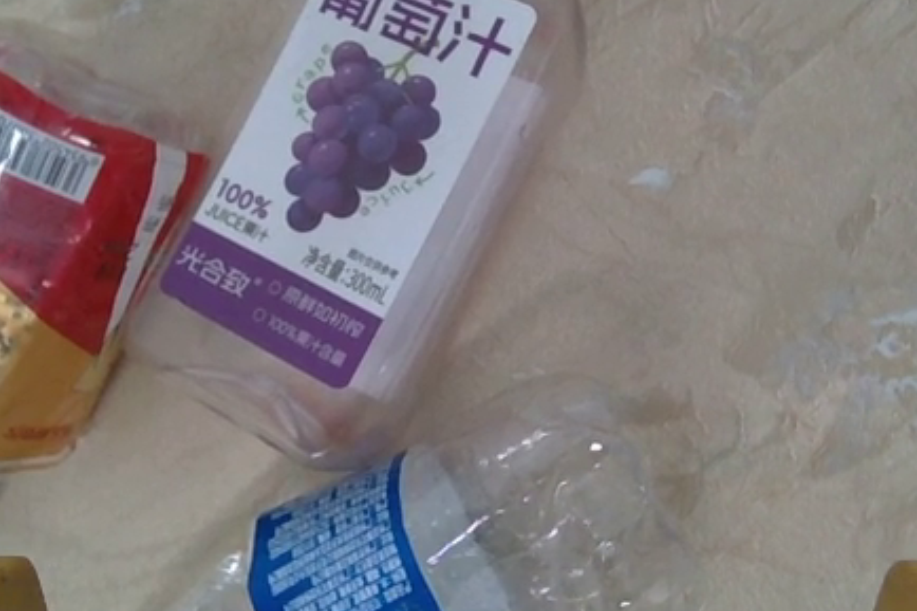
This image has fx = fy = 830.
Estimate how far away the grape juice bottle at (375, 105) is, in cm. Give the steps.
True span ≈ 6.2 cm
Edge pixels: (279, 56), (517, 179)
Span in pixels = √((517 − 279)² + (179 − 56)²) = 268 px
Distance = focal length × true span ÷ span in pixels = 830 × 6.2 ÷ 268 = 19.2 cm
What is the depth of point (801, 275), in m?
0.199
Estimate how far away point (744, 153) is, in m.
0.206
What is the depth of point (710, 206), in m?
0.206
